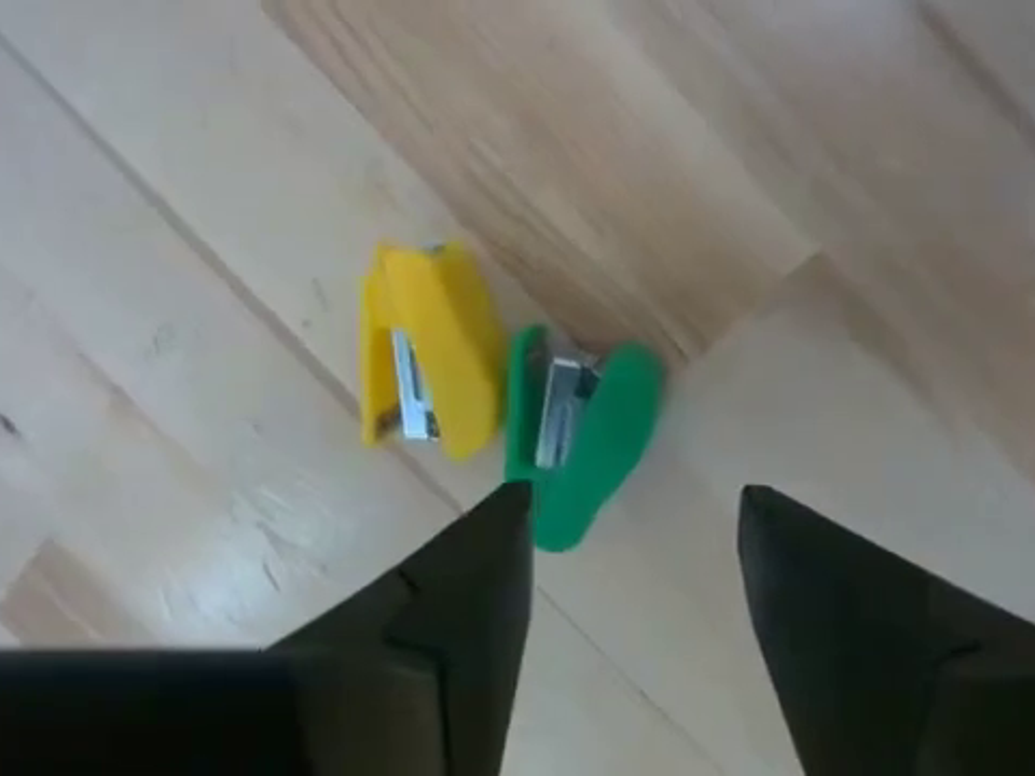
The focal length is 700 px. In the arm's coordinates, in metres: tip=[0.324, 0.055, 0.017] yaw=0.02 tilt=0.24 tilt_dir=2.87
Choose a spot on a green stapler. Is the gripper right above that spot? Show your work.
Green stapler: pixel (583, 445)
Where the gripper would land: (661, 448)
Offset right in the picture ≈ -0.011 m
Offset up in the picture ≈ 0.007 m
Picture right, in the arm's axes = (cos(yaw), sin(yaw)) = (cos(0.02), sin(0.02)) = (1.000, 0.020)
Picture up, in the arm's axes = (-sin(yaw), cos(yaw)) = (-0.020, 1.000)
Move = offset right · picture right + offset up · picture up = -0.011 · (1.000, 0.020) + 0.007 · (-0.020, 1.000) = (-0.011, 0.007) m
Target = tip + move = (0.324, 0.055) + (-0.011, 0.007) = (0.313, 0.062) m
Distance to move = √((-0.011)² + 0.007²) = 0.013 m
Lined up (within 0.02 m)? 0.013 < 0.02, so yes
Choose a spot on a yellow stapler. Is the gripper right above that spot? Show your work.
Yellow stapler: pixel (417, 348)
Where the gripper would land: (661, 448)
Offset right in the picture ≈ -0.037 m
Offset up in the picture ≈ 0.024 m
Picture right, in the arm's axes = (cos(yaw), sin(yaw)) = (cos(0.02), sin(0.02)) = (1.000, 0.020)
Picture up, in the arm's axes = (-sin(yaw), cos(yaw)) = (-0.020, 1.000)
Move = offset right · picture right + offset up · picture up = -0.037 · (1.000, 0.020) + 0.024 · (-0.020, 1.000) = (-0.037, 0.023) m
Target = tip + move = (0.324, 0.055) + (-0.037, 0.023) = (0.287, 0.078) m
Distance to move = √((-0.037)² + 0.023²) = 0.044 m
Lined up (within 0.02 m)? 0.044 ≥ 0.02, so no
